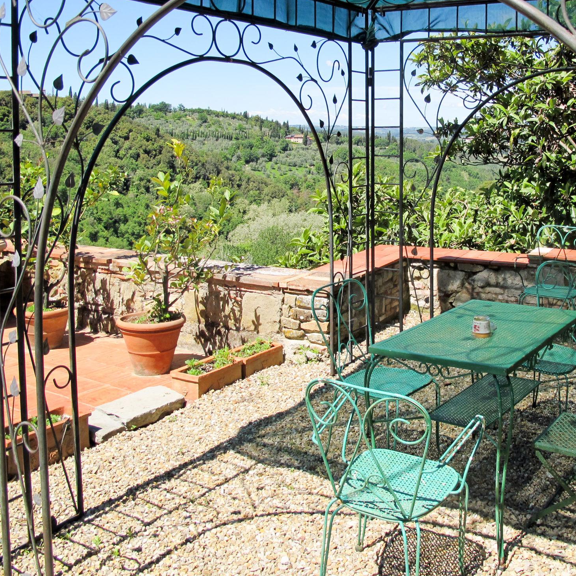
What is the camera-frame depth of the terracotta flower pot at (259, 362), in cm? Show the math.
Edge pixels: (241, 367), (283, 351)
Real size across the line of sight ≈ 31.6 cm
Apparent size = √((283 - 241)² + (367 - 351)²) = 45 px
Focal length ≈ 680 px
Depth = focal length × real size / apparent size = 680 × 31.6 / 45 = 477.5 cm
